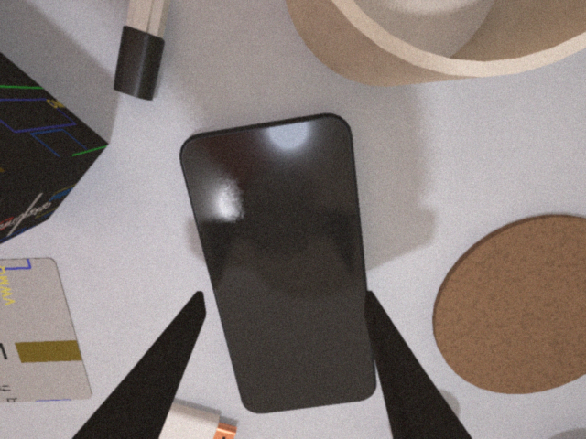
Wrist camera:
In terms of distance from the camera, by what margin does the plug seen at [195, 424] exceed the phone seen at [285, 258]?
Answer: About 31 mm.
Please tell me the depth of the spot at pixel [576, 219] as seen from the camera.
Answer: Depth: 166 mm.
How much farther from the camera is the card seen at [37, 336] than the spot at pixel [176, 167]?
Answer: It's 26 mm deeper.
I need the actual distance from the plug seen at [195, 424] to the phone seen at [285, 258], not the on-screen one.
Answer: It comes to 111 mm.
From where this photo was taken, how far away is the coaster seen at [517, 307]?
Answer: The camera is 180 mm from the coaster seen at [517, 307].
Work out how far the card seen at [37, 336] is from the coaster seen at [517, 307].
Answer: Looks like 245 mm.
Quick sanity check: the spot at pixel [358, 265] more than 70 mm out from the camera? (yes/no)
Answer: yes
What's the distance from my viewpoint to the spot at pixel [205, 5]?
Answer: I'd say 139 mm.
